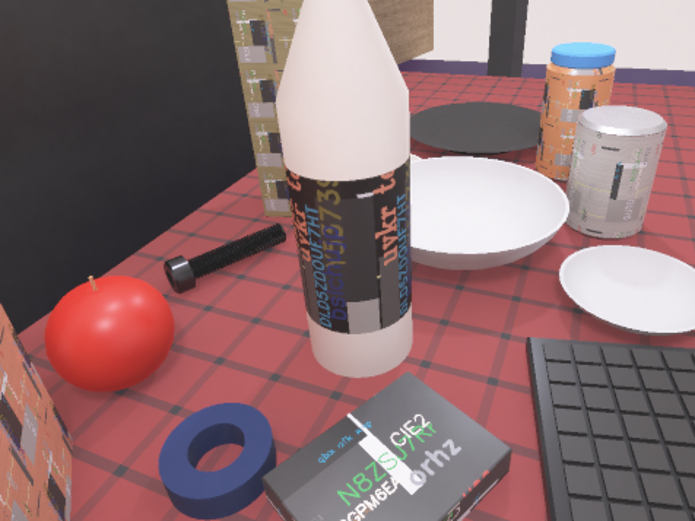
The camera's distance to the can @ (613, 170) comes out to 440 millimetres.
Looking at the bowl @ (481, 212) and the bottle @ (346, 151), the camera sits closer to the bottle.
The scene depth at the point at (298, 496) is 272 millimetres.
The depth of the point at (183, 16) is 970 millimetres.
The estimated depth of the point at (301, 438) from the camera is 327 millimetres.
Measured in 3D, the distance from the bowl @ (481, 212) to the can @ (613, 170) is 135 millimetres.
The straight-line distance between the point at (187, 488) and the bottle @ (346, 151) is 197 millimetres.
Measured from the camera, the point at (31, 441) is 272 millimetres away.
